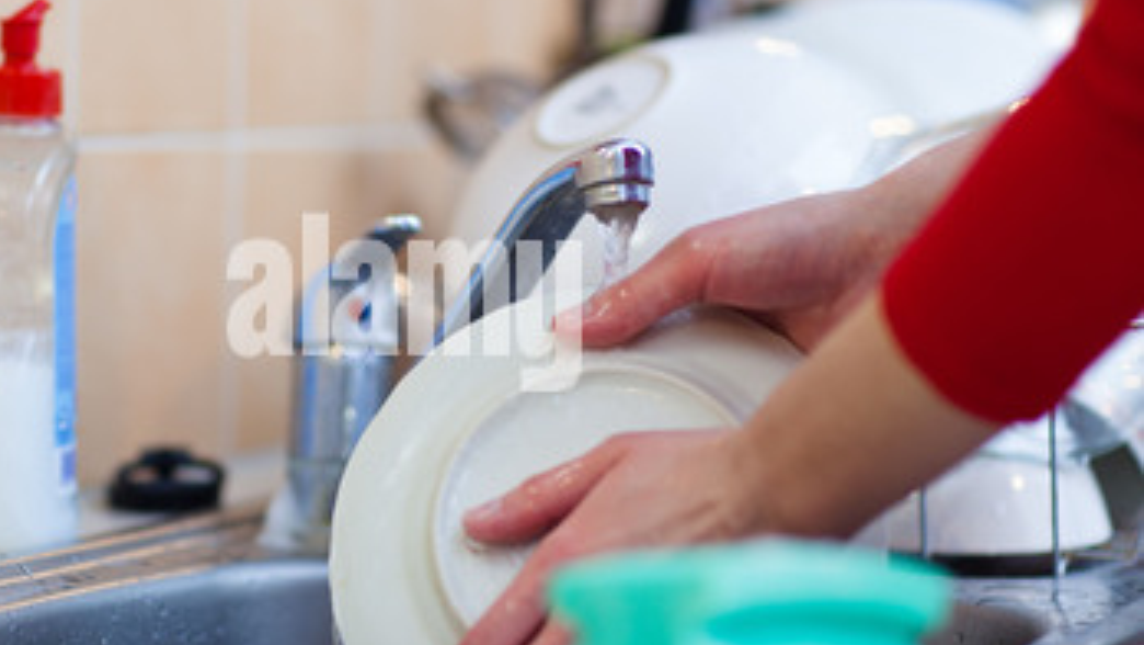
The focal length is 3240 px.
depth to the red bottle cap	1.31 metres
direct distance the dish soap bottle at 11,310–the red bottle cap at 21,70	0.10 metres
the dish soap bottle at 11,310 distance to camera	1.34 metres
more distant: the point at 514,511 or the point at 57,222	the point at 57,222
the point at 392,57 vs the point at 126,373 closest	the point at 126,373
